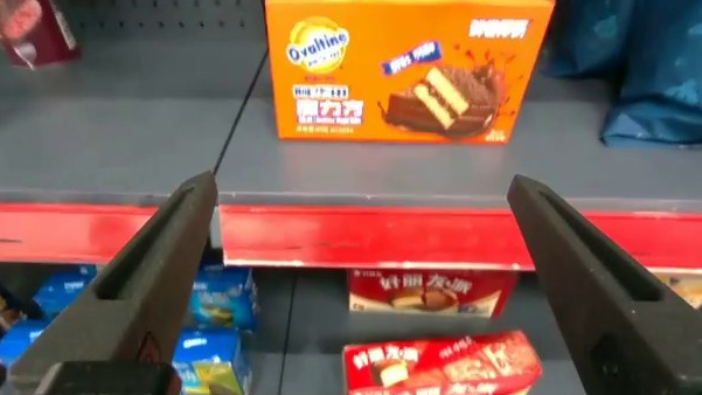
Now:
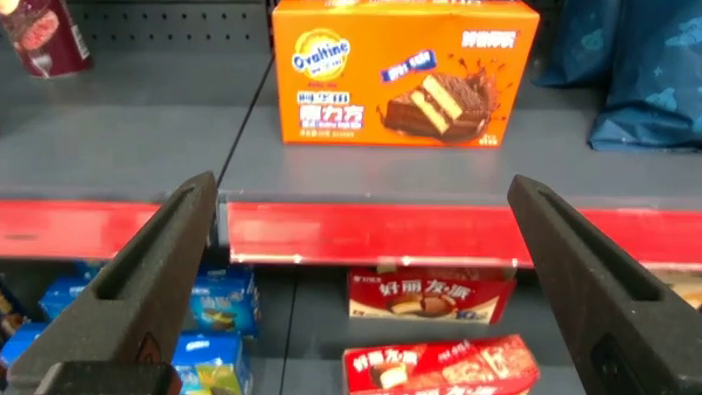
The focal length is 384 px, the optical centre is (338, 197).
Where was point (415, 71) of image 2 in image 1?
[418, 63]
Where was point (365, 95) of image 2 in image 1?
[364, 88]
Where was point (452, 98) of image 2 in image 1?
[458, 92]
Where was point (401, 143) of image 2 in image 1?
[403, 139]
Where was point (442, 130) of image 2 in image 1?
[446, 125]
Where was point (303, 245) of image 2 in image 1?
[300, 249]
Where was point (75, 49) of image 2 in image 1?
[60, 38]
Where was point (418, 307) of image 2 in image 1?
[419, 301]
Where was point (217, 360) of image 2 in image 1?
[215, 357]
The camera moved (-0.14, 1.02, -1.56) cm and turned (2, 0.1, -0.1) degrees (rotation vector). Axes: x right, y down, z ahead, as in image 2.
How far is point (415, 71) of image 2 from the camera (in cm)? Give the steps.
Same point in image 1: (418, 63)
Lens distortion: small
Corrected for the turn = (418, 63) rotated by (-2, -0.1, 0.1) degrees = (417, 78)
Disparity in y = 78 - 71 = 7 px, too small to triangulate
Depth ~ 28.3 cm
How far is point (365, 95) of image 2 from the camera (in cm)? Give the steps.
Same point in image 1: (364, 88)
Lens distortion: small
Corrected for the turn = (364, 88) rotated by (-2, -0.1, 0.1) degrees = (363, 102)
Disparity in y = 102 - 95 = 7 px, too small to triangulate
Depth ~ 29.3 cm
